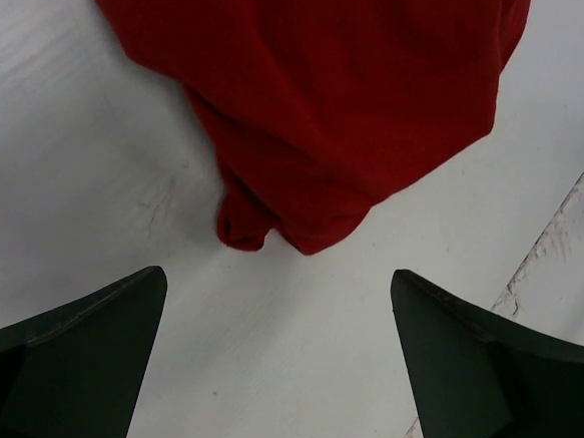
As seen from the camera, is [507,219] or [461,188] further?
[507,219]

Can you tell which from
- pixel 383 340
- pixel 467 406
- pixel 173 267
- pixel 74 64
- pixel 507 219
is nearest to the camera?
pixel 467 406

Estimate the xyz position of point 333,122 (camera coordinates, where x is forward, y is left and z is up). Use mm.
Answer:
(175, -18, 43)

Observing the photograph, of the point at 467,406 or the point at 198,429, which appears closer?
the point at 467,406

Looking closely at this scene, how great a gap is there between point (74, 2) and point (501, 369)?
0.17 m

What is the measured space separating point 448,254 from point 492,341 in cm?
23.9

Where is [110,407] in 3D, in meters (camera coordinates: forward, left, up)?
(0.105, 0.050, -0.052)

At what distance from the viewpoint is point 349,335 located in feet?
0.85

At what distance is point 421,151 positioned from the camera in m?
0.21

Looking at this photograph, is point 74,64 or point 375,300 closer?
point 74,64

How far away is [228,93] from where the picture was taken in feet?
0.48

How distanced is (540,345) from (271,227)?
133mm

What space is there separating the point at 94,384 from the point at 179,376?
0.10 m

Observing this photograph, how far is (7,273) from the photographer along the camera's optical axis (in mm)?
144

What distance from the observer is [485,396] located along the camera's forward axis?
0.260 ft

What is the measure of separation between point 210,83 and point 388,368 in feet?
0.79

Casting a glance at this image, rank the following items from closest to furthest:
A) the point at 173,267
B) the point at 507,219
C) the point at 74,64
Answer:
1. the point at 74,64
2. the point at 173,267
3. the point at 507,219

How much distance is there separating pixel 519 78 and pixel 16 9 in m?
0.33

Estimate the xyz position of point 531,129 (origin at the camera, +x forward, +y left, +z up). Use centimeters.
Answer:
(33.5, -20.6, 7.7)

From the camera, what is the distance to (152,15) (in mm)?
135

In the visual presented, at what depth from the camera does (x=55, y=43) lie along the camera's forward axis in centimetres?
13.9

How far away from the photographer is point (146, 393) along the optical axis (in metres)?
0.18

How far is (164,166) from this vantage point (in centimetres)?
16.9
